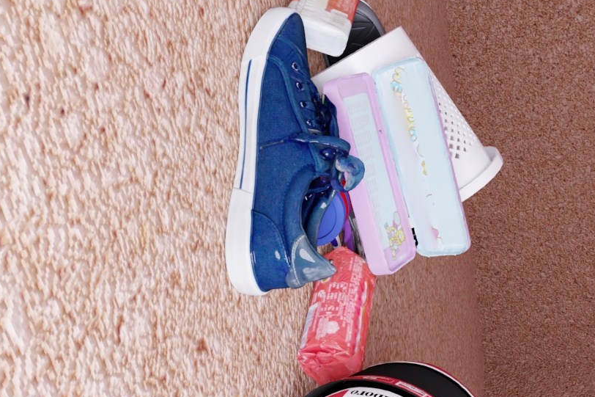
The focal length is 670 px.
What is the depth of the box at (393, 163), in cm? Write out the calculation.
Edge pixels: (381, 67), (430, 257)
Real size across the view ≈ 20.4 cm
Apparent size = √((430 - 381)² + (257 - 67)²) = 196 px
Depth = focal length · real size / apparent size = 670 · 20.4 / 196 = 69.7 cm
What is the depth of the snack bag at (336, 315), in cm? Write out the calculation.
Edge pixels: (352, 250), (322, 385)
Real size across the view ≈ 15.7 cm
Apparent size = √((352 - 322)² + (385 - 250)²) = 138 px
Depth = focal length · real size / apparent size = 670 · 15.7 / 138 = 76.2 cm
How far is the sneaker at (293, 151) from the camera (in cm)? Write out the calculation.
Edge pixels: (288, 8), (263, 294)
Real size across the view ≈ 26.8 cm
Apparent size = √((288 - 263)² + (294 - 8)²) = 287 px
Depth = focal length · real size / apparent size = 670 · 26.8 / 287 = 62.6 cm
